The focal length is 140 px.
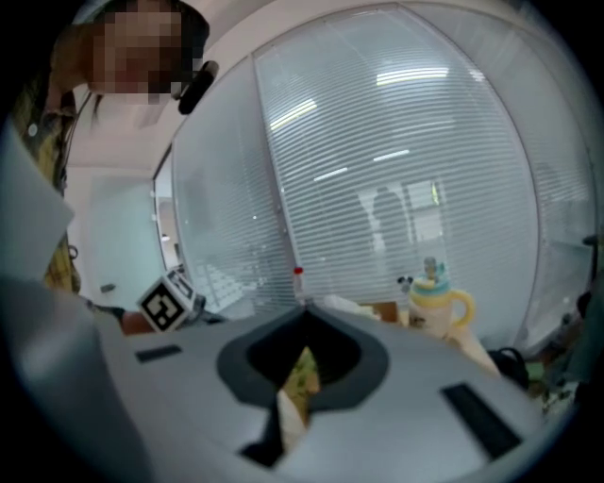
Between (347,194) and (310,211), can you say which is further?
(310,211)

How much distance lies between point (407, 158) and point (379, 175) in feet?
0.356

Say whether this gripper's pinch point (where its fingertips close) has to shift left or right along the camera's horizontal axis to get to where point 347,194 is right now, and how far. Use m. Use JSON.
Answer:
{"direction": "right", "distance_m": 0.154}

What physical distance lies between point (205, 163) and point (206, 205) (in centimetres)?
28.4

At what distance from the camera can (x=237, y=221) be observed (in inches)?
27.16

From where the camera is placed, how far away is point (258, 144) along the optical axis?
0.586 meters

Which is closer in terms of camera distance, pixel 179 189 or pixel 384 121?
pixel 384 121

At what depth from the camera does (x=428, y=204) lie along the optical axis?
13.88 inches

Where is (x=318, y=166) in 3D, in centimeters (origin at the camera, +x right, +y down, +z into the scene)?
(5.1, -26.3, 48.9)

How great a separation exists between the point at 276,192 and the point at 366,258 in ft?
1.395

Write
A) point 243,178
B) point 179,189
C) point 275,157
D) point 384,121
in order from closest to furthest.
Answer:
point 384,121
point 275,157
point 243,178
point 179,189

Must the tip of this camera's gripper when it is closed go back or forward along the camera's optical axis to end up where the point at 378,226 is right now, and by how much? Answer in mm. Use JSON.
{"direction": "forward", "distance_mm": 324}

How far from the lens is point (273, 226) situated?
604 millimetres

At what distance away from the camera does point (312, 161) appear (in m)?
0.496

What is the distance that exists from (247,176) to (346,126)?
485 millimetres

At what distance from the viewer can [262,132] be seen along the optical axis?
562mm

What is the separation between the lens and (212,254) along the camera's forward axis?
82.6 centimetres

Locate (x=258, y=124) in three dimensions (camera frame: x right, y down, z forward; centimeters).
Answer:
(-22.8, -55.9, 56.9)

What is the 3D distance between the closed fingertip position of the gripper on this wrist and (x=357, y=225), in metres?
0.410

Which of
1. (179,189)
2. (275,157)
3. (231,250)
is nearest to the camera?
(275,157)

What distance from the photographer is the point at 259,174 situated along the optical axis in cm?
60.3

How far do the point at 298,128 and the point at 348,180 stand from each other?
1.019 feet

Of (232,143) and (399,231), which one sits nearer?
(399,231)

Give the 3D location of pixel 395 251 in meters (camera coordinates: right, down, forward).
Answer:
(0.296, 0.044, 0.414)

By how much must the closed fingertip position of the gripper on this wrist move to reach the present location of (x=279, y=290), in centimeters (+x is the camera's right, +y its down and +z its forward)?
(-10.9, 19.3, 53.3)

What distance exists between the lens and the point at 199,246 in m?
0.889

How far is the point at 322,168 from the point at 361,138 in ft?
0.578
